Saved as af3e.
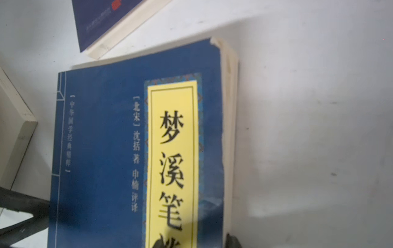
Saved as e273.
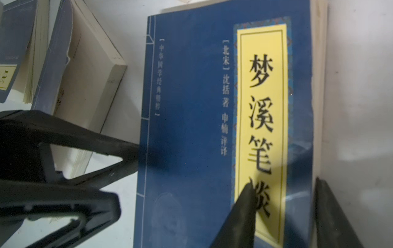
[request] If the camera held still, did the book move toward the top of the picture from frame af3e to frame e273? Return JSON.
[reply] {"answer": "yes"}
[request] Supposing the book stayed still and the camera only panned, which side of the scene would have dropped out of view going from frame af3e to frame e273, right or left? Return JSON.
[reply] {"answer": "right"}
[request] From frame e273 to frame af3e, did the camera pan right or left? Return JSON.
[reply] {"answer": "right"}
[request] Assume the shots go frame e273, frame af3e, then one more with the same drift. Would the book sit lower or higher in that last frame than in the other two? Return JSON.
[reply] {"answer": "lower"}
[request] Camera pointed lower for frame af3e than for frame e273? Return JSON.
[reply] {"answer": "no"}
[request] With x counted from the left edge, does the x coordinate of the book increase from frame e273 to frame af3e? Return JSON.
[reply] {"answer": "no"}
